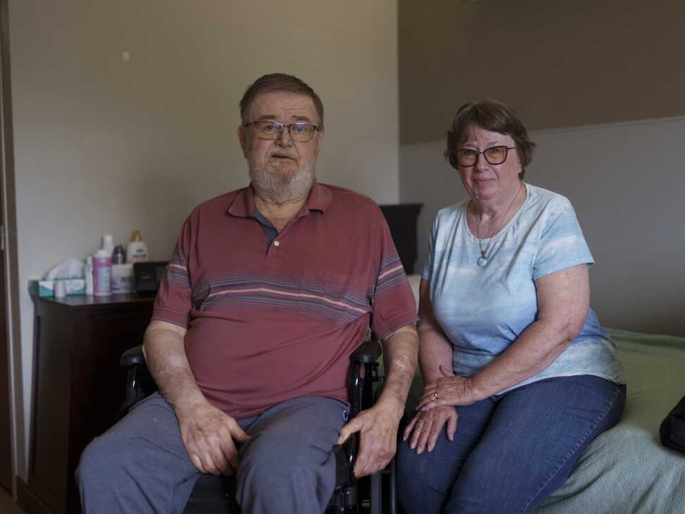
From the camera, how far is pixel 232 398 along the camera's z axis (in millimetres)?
1763

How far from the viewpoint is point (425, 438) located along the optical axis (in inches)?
67.1

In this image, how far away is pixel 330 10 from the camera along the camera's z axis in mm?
3546

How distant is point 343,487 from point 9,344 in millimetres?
1721

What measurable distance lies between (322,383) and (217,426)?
0.92 ft

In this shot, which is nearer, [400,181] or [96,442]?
[96,442]

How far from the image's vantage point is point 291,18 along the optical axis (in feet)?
11.1

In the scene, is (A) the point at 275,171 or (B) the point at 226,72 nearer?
(A) the point at 275,171

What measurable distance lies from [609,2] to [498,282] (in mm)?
1740

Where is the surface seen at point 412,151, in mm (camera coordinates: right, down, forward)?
(376, -568, 3827)

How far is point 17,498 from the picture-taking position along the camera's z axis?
277 centimetres

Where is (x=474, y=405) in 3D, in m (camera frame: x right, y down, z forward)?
(0.33, 0.37, 1.77)

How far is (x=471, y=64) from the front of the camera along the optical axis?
11.4ft

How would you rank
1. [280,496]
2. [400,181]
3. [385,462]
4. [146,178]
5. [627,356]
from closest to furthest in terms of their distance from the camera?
[280,496]
[385,462]
[627,356]
[146,178]
[400,181]

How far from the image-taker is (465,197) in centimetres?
351

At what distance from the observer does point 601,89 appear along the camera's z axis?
2962 mm

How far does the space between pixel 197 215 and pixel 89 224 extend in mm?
969

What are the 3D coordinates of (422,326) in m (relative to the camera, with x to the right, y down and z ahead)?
(0.22, 0.19, 1.98)

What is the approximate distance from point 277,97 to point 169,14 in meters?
1.27

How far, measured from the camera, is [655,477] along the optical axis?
4.82 feet

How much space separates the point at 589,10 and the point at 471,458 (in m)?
2.15

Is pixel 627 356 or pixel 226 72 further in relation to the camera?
pixel 226 72

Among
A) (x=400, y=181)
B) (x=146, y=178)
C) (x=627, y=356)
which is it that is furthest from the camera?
(x=400, y=181)
